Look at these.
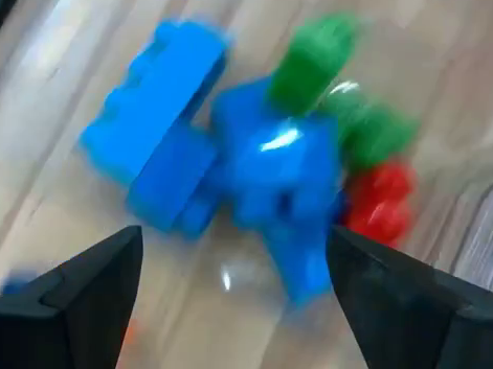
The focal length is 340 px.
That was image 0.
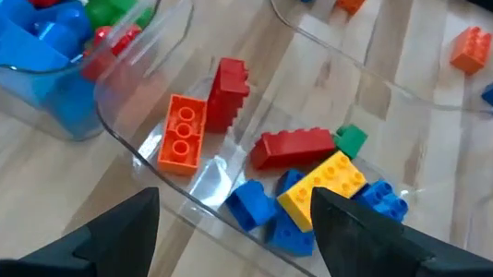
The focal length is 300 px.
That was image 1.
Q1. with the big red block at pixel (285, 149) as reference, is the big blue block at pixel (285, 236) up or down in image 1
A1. Down

